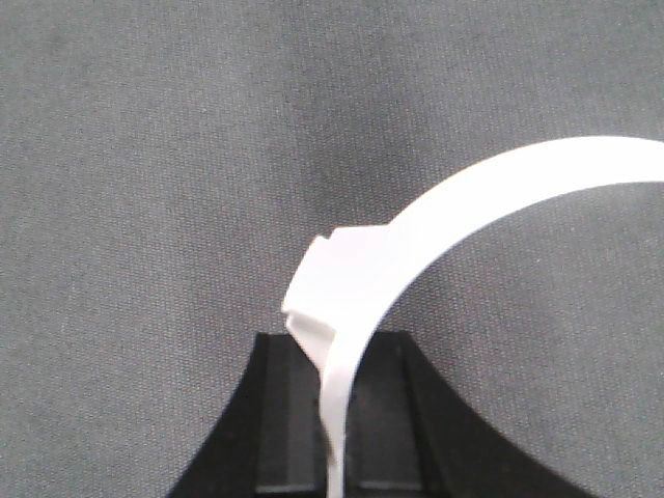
depth order the surface at 188,195 vs the surface at 307,425 - farther = The surface at 188,195.
the surface at 138,117 depth value = 267 mm.
closer to camera (the surface at 445,460 vs the surface at 191,449) = The surface at 445,460.
